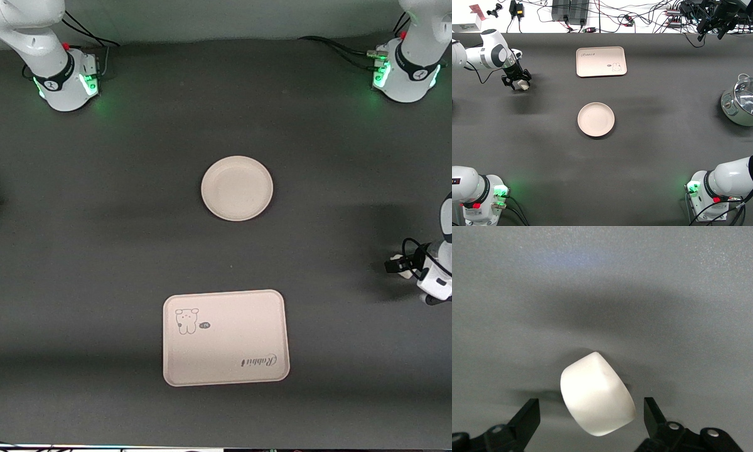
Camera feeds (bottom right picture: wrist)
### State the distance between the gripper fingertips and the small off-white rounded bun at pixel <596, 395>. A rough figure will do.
About 5 cm straight-line.

